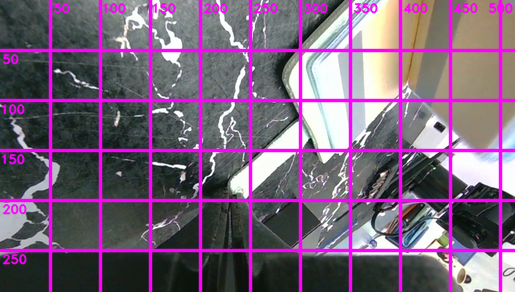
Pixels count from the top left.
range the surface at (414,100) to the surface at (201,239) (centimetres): 22.5
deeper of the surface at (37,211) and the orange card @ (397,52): orange card @ (397,52)
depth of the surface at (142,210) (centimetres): 11.7
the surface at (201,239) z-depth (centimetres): 8.5
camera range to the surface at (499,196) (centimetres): 46.1
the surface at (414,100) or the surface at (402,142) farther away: surface at (402,142)
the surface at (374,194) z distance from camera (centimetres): 38.2
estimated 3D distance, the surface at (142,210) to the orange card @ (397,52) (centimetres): 13.3
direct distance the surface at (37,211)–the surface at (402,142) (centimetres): 31.6
